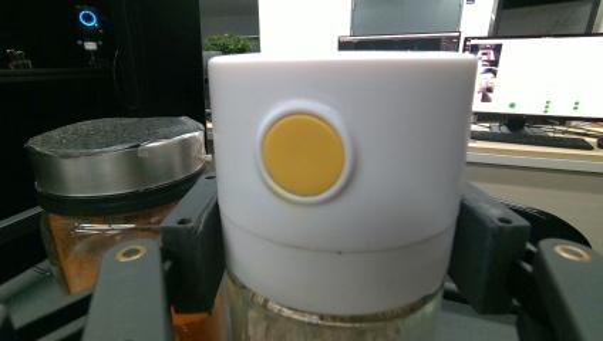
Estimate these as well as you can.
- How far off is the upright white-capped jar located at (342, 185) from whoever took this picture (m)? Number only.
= 0.058
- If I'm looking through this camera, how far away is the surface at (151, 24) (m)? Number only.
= 1.272
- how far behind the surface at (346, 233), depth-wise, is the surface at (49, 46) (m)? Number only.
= 1.027
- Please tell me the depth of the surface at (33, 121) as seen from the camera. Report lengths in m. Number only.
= 1.054
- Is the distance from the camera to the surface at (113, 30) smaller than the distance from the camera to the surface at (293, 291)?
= Nope.
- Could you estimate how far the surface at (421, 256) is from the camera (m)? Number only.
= 0.068
